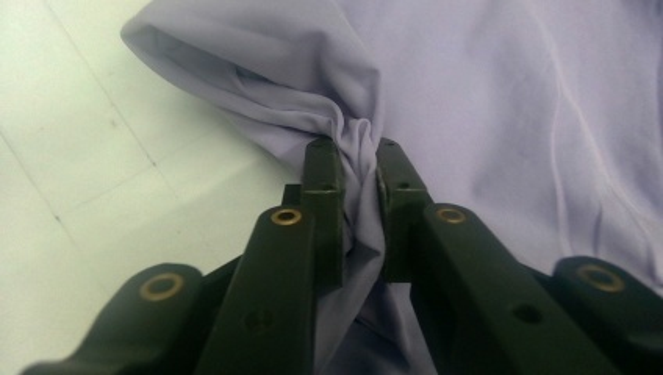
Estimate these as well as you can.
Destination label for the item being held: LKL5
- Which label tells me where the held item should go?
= The held item should go to LKL5.
- How far is it from the spot at pixel (379, 67) over to the lilac garment at (508, 117)? (in m) A rough figure will do. Number only.
= 0.05
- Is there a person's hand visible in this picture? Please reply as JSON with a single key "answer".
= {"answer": "no"}
- If I'm looking through this camera, how far away is the lilac garment at (508, 117)? (in m) A rough figure will do. Number only.
= 0.11
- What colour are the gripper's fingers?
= The gripper's fingers are a very dark, nearly black colour.
- Could you work out the distance between the spot at pixel (155, 197) and the spot at pixel (329, 136)? (in m) A rough figure will do. Number only.
= 0.05
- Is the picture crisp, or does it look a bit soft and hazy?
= The picture looks a bit soft and hazy, without much crisp detail.
